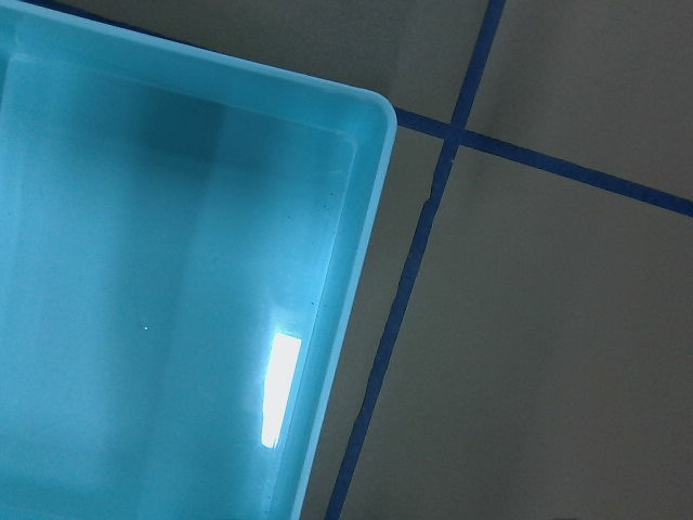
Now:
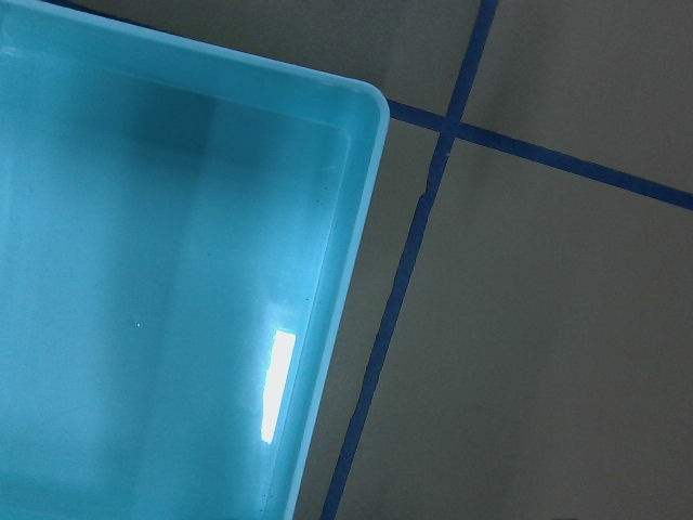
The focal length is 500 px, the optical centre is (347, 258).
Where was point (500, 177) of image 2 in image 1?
[504, 183]
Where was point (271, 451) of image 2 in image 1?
[275, 453]
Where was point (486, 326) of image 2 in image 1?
[489, 331]
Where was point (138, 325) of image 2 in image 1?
[144, 328]
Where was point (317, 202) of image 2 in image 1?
[323, 207]
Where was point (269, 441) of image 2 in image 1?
[273, 443]
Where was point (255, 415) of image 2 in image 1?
[259, 417]
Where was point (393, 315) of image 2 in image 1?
[397, 319]
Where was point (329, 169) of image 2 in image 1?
[335, 175]
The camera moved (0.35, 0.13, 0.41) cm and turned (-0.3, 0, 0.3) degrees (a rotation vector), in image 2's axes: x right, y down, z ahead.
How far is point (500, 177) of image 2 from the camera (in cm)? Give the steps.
Same point in image 1: (504, 183)
Lens distortion: small
Corrected for the turn = (504, 183) rotated by (0.3, 0, -0.3) degrees = (504, 179)
Disparity in x = 504 - 500 = 4 px, too small to triangulate
Depth ≈ 32.9 cm
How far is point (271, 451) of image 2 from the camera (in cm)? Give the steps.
Same point in image 1: (275, 453)
Lens distortion: small
Corrected for the turn = (275, 453) rotated by (0.3, 0, -0.3) degrees = (276, 450)
Disparity in x = 276 - 271 = 5 px, too small to triangulate
Depth ≈ 34.8 cm
